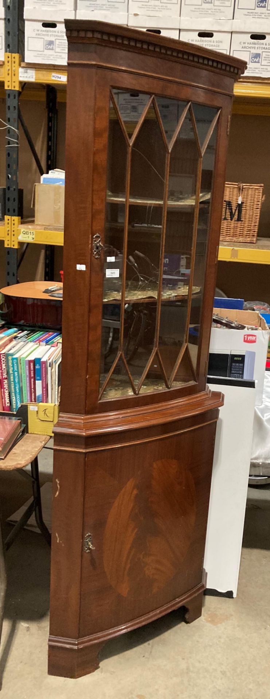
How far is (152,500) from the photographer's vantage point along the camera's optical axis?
5.75 ft

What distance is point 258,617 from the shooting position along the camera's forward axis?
206 centimetres

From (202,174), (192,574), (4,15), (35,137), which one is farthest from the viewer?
(35,137)

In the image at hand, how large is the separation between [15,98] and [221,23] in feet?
3.09

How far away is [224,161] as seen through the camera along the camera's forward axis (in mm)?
1685

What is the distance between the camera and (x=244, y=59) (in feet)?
7.36

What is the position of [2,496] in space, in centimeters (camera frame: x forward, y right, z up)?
(277, -66, -73)

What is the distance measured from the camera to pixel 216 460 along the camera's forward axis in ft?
6.68

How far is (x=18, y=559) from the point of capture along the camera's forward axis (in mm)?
2314

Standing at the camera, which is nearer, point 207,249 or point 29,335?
point 207,249

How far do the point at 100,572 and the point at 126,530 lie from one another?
5.9 inches

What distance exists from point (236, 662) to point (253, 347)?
1.09m

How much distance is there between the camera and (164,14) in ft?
7.25

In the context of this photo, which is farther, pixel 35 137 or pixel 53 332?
pixel 35 137

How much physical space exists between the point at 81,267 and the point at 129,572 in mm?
978

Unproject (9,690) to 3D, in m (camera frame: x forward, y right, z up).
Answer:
(1.68, -0.38, -1.04)

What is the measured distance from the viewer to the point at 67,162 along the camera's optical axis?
1438 mm

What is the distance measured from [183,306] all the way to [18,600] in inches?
50.2

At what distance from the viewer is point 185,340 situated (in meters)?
1.76

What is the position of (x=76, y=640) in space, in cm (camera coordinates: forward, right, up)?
(172, -18, -91)

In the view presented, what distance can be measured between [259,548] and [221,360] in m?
0.99

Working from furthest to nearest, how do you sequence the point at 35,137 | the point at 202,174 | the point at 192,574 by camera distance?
the point at 35,137 > the point at 192,574 > the point at 202,174

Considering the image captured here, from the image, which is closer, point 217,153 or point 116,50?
point 116,50
